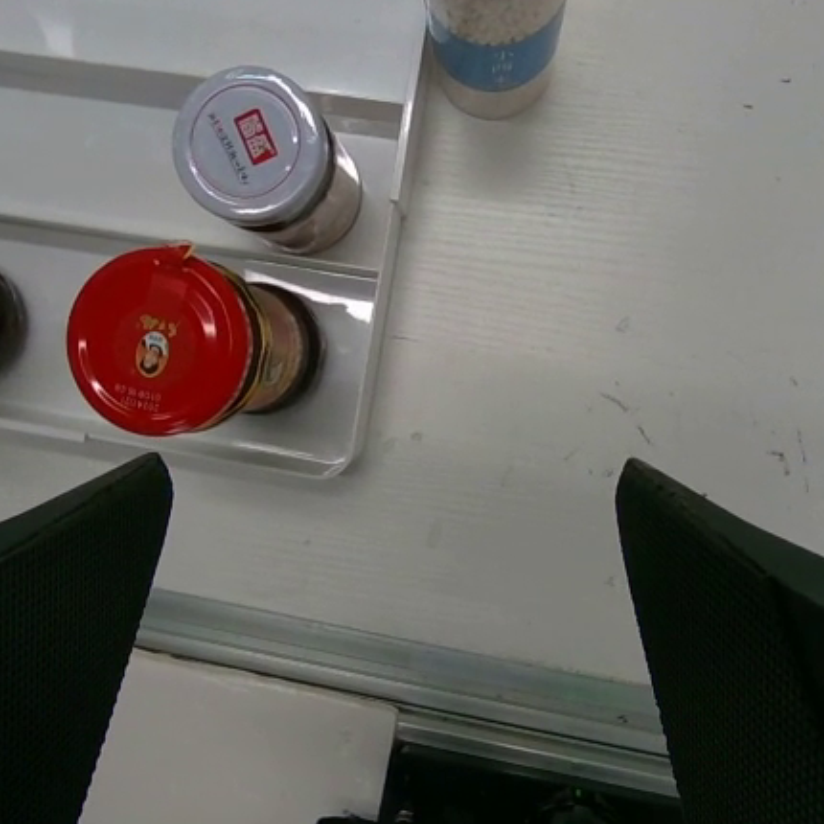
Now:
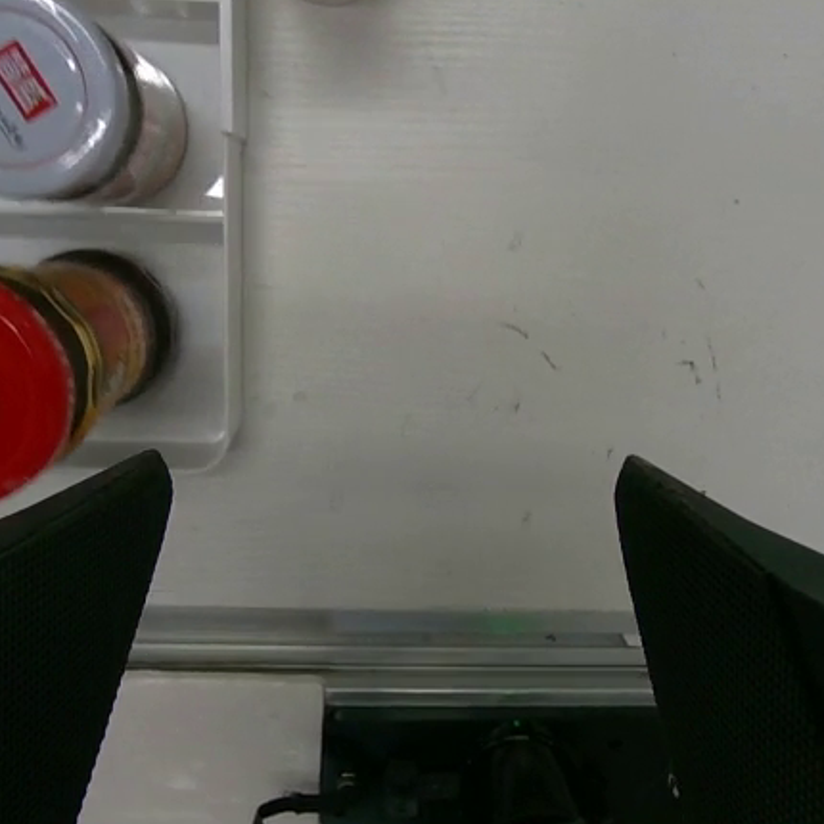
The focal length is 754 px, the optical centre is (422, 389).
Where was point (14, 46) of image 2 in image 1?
[255, 112]
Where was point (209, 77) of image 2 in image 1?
[386, 162]
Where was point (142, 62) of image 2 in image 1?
[338, 144]
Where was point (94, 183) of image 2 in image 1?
[287, 220]
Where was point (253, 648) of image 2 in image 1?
[338, 668]
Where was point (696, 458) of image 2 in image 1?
hidden
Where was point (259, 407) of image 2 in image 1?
[380, 440]
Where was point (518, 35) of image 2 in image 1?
[641, 153]
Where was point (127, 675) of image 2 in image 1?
[222, 671]
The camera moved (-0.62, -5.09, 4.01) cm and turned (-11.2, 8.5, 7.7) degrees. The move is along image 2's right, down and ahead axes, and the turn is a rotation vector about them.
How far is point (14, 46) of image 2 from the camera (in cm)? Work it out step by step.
Same point in image 1: (255, 112)
Lens distortion: small
Without the rotation = (255, 112) rotated by (11.2, -8.5, -7.7) degrees = (56, -53)
Shift in y = -53 − 46 = -99 px
Pixels from centre = -53 − 389 = -442 px
Depth = (focal length × move down − pixels from centre × move ahead) ÷ shift = (754 × (-5.09) − (-442) × 4.01) ÷ (-99) = (-3837.86 − (-1772.42)) ÷ (-99) = -2065.44 ÷ (-99) = 20.9 cm
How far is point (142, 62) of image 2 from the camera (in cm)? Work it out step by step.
Same point in image 1: (338, 144)
Lens distortion: small
Without the rotation = (338, 144) rotated by (11.2, -8.5, -7.7) degrees = (162, -20)
Shift in y = -20 − 62 = -82 px
Pixels from centre = -20 − 389 = -409 px
Depth = (focal length × move down − pixels from centre × move ahead) ÷ shift = (754 × (-5.09) − (-409) × 4.01) ÷ (-82) = (-3837.86 − (-1640.09)) ÷ (-82) = -2197.77 ÷ (-82) = 26.8 cm
